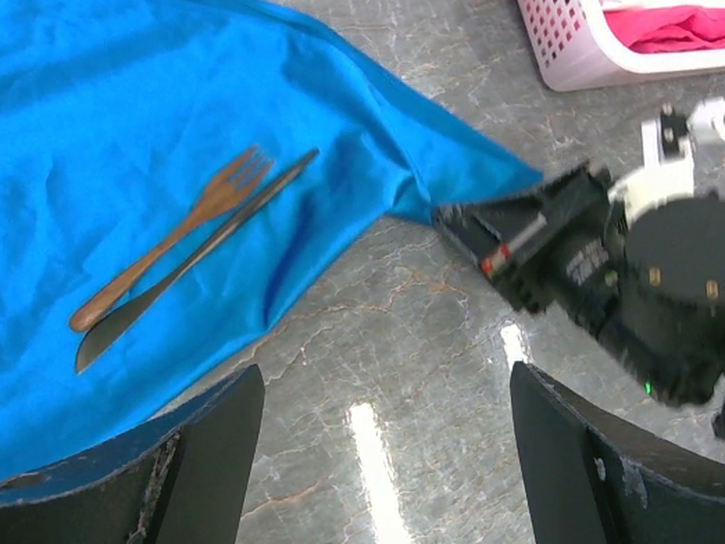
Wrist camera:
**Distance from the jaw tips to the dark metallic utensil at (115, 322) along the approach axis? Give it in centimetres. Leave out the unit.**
12.3

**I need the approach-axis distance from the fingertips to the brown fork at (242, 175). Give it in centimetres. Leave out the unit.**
22.5

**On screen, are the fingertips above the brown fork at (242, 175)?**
no

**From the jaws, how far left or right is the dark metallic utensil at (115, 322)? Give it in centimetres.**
left: 16.5

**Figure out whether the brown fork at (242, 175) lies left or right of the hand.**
left

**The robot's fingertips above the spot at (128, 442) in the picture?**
yes

